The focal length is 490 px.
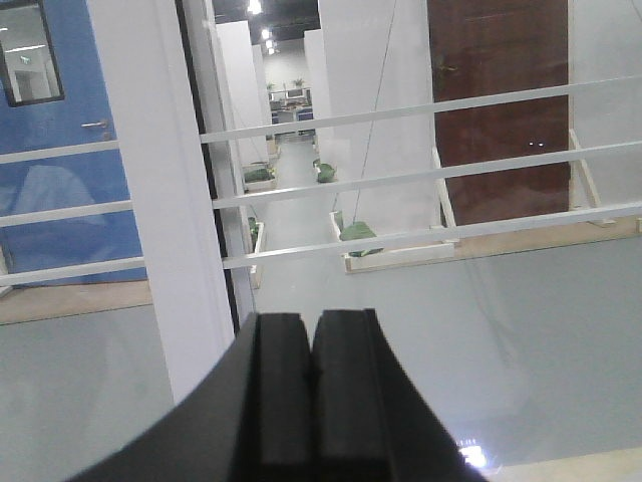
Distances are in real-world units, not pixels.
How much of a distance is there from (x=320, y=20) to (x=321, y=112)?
0.091 metres

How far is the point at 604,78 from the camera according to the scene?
0.490 meters

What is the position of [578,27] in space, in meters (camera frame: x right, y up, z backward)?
(0.252, 0.180, -0.482)

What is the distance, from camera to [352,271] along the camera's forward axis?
1.846ft

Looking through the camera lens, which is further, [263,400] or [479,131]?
[479,131]

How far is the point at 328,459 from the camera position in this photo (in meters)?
0.071

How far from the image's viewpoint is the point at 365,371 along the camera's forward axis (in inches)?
3.52

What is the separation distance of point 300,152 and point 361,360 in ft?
1.351

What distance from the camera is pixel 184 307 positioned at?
51.3cm

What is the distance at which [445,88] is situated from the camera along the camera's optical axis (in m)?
0.483

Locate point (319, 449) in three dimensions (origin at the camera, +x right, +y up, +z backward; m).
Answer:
(0.001, -0.035, -0.075)

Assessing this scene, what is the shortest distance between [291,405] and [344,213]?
16.73 inches

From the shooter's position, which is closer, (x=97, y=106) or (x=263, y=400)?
(x=263, y=400)

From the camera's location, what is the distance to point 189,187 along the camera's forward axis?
0.486 metres

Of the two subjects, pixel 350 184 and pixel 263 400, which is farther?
pixel 350 184

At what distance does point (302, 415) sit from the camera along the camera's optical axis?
0.270 ft

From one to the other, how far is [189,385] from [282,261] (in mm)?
170

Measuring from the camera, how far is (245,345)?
99 millimetres

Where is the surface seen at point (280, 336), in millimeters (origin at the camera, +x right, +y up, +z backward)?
(-7, -24, -102)

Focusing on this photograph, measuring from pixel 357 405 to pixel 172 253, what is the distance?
446mm

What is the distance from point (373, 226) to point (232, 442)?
0.444 meters
